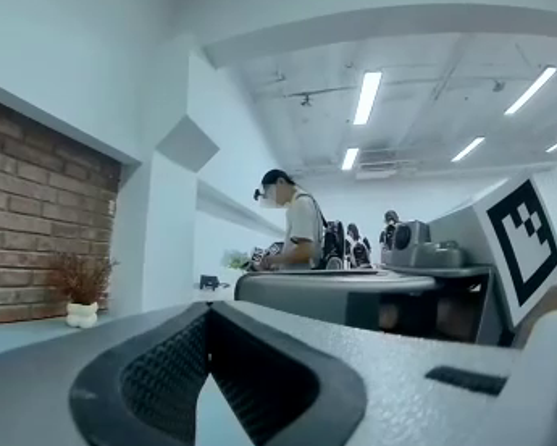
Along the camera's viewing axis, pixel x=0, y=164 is 400 mm out.
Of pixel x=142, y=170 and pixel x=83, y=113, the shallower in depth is pixel x=83, y=113.
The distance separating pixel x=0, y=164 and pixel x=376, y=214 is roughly 5775 mm.
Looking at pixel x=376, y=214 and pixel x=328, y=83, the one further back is pixel x=376, y=214.
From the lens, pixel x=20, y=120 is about 439 mm away.
